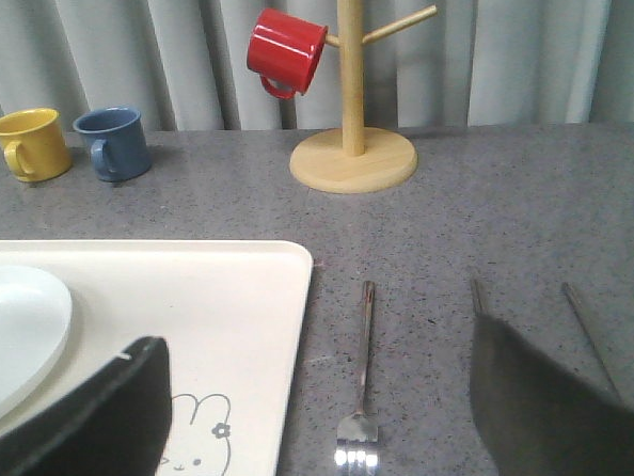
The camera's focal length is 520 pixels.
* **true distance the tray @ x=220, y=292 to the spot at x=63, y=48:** 48 cm
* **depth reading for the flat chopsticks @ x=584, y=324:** 39 cm
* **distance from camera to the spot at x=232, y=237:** 51 cm
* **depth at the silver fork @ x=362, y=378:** 36 cm
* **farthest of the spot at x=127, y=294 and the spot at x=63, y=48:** the spot at x=63, y=48
